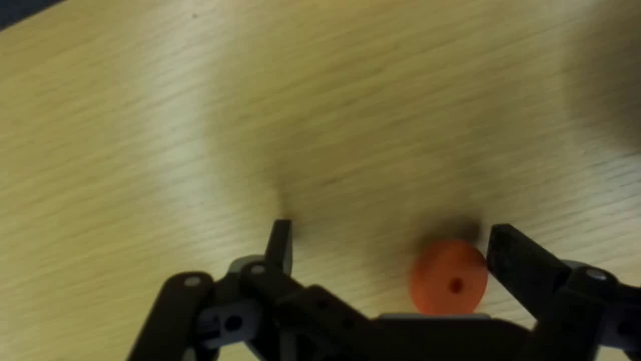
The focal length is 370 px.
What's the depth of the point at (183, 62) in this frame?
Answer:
5.6 inches
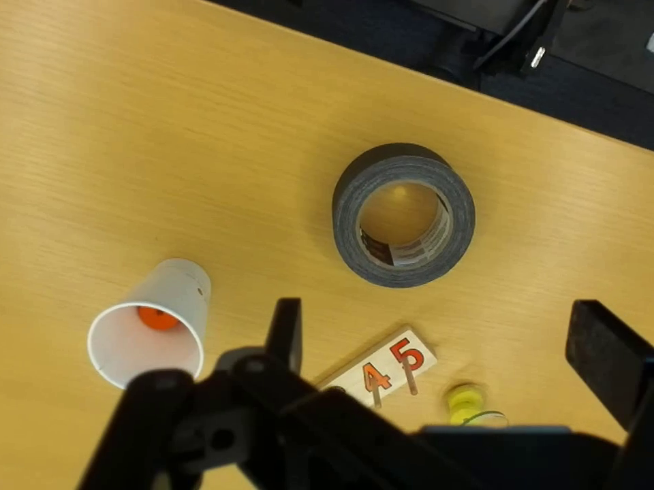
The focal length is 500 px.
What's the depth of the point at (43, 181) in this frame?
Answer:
17.8 inches
